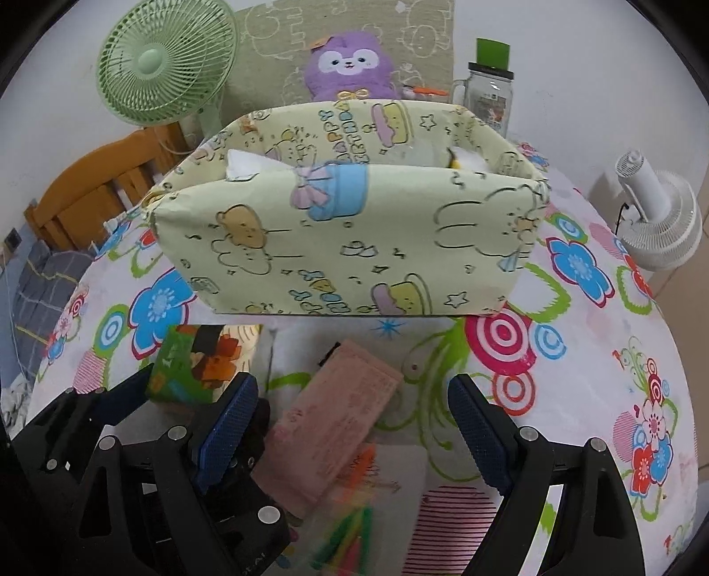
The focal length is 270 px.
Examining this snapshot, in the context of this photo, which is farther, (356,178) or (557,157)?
(557,157)

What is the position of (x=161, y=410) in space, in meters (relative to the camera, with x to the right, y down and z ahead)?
(-0.126, 0.070, 0.138)

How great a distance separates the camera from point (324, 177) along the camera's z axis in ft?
0.304

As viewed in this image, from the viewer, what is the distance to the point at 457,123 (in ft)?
0.598

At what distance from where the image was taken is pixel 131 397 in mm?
113

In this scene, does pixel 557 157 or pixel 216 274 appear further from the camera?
pixel 557 157

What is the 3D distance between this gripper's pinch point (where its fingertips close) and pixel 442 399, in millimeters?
50

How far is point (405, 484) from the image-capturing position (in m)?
0.106

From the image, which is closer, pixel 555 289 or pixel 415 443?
pixel 415 443

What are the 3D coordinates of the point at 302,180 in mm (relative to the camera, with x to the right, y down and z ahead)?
(-19, -46, 93)

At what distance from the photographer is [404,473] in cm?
10.9

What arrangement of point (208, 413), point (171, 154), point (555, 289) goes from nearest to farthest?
1. point (208, 413)
2. point (555, 289)
3. point (171, 154)

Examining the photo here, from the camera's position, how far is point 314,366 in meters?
0.154

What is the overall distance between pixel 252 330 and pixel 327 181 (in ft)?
0.292

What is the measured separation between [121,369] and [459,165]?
0.277 m

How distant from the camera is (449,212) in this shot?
0.100 meters

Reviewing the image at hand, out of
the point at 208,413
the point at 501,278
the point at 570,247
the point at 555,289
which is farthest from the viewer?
the point at 570,247

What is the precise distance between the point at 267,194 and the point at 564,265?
9.51 inches

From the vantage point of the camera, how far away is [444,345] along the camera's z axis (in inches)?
6.14

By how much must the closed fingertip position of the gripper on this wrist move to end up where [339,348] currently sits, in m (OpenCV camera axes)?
(-0.008, -0.011, 0.024)

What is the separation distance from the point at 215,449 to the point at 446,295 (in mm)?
131

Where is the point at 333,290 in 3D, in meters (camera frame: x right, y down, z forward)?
(-0.010, -0.007, 0.144)

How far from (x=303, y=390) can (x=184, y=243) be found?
0.316 ft

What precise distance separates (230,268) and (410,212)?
0.307 ft

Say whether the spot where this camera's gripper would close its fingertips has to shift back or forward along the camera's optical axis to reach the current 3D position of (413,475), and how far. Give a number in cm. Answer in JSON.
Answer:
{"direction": "back", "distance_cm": 2.1}

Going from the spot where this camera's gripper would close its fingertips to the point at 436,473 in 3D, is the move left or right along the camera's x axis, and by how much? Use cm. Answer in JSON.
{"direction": "right", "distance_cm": 4.1}

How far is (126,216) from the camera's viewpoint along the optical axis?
313 millimetres
